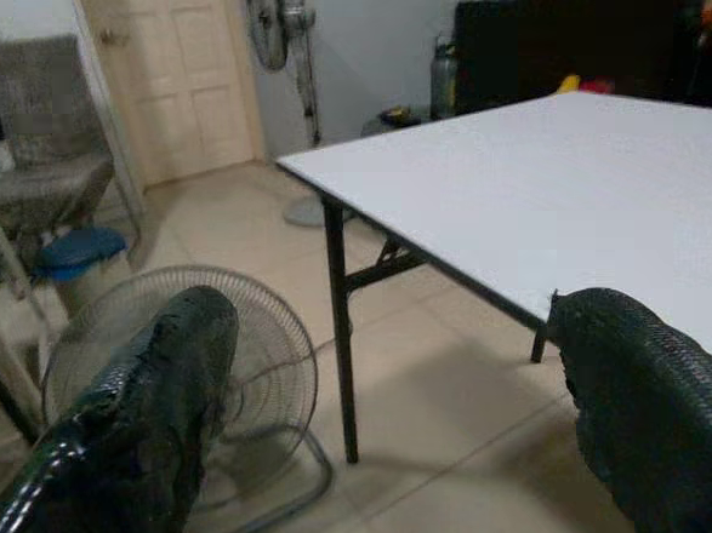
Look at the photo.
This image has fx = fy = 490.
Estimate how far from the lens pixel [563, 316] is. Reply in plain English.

From where the picture was taken, pixel [563, 316] is about 9.7 centimetres away.

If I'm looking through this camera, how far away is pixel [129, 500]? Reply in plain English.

From the lens, pixel [129, 500] is about 6.3 centimetres away.

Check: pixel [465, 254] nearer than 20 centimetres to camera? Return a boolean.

false

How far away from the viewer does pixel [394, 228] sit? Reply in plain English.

Pixel [394, 228] is at a depth of 48.7 centimetres.

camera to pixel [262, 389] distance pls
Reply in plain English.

Relative to the camera, pixel [262, 389] sits at a depth of 89.4 centimetres.

